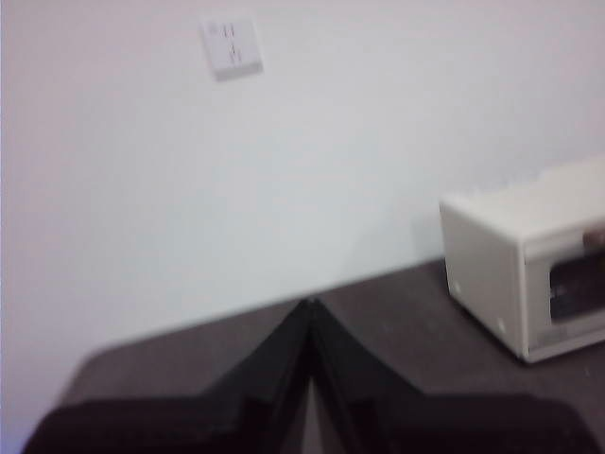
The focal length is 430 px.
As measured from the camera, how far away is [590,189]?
58.0cm

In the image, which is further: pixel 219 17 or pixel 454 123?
pixel 454 123

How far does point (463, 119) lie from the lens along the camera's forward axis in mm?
852

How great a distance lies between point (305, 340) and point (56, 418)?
0.199 ft

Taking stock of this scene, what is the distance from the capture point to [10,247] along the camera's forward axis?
78.9 cm

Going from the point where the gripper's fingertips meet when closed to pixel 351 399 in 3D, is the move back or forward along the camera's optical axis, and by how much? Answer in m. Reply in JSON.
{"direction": "back", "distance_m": 0.048}

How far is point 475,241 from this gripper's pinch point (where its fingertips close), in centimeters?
52.8

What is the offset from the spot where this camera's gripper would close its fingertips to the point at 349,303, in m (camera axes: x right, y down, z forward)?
(0.076, 0.117, 0.710)

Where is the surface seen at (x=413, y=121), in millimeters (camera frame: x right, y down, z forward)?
(201, -206, 835)

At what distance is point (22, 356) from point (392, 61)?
0.92m

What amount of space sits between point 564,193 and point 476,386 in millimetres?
285

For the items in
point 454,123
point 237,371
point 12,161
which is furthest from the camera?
point 454,123

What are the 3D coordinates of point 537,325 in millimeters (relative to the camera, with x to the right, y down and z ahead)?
(286, 124, 542)

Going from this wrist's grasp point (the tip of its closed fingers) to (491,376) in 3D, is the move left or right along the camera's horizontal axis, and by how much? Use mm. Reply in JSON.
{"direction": "right", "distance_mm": 241}

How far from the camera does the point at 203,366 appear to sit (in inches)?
29.11

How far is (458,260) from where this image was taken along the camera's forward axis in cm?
67.2

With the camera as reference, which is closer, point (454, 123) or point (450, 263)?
point (450, 263)

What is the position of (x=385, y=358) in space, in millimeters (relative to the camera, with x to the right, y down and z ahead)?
(115, 202, 660)

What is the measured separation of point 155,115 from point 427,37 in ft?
1.68

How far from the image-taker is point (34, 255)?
801 mm

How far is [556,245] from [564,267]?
3.5 cm

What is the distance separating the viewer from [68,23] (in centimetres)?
69.8

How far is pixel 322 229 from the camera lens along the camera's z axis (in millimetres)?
880

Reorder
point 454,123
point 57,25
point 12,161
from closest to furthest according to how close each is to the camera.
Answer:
1. point 57,25
2. point 12,161
3. point 454,123

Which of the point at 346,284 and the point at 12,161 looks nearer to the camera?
the point at 12,161

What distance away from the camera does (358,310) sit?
0.80m

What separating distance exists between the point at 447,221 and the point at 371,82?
0.30 m
